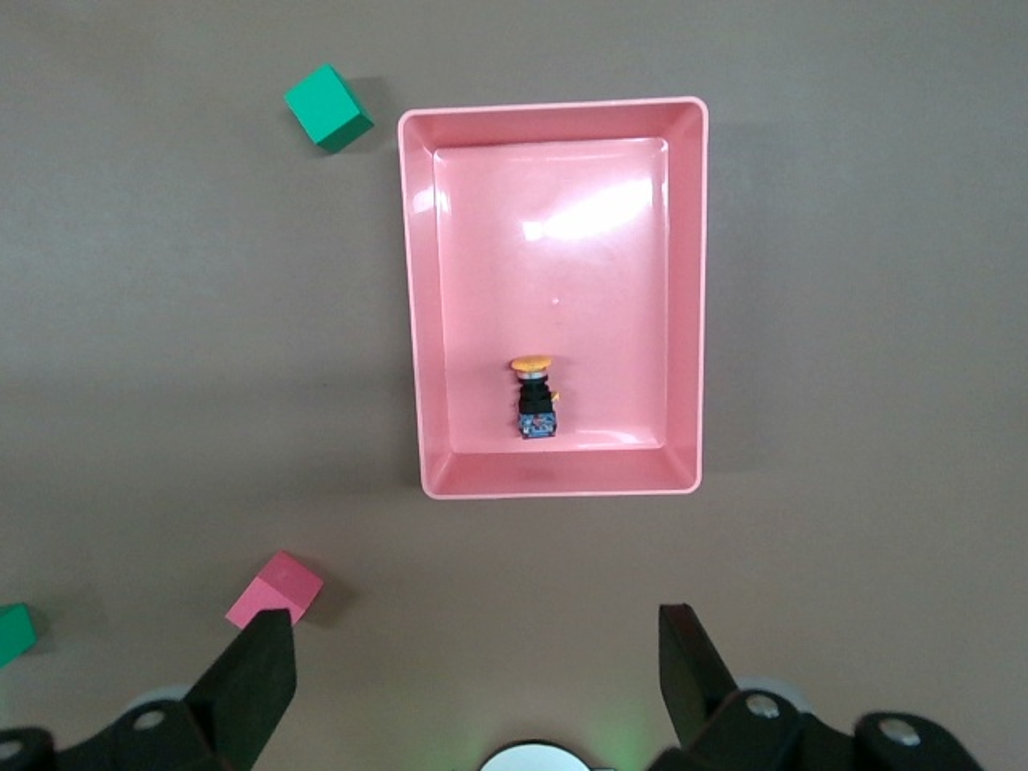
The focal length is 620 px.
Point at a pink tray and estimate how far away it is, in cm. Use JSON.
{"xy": [554, 217], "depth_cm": 58.7}
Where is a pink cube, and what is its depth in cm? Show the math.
Pixel: (283, 585)
Opposite edges: (251, 581), (300, 619)
Size in pixels = sqrt((300 - 251)**2 + (619 - 581)**2) = 62 px
Actual size ~ 6.1 cm
Depth = focal length * actual size / size in pixels = 620 * 6.1 / 62 = 61.0 cm
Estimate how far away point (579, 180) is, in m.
0.578
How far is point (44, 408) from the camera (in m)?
0.649
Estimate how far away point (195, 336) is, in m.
0.626
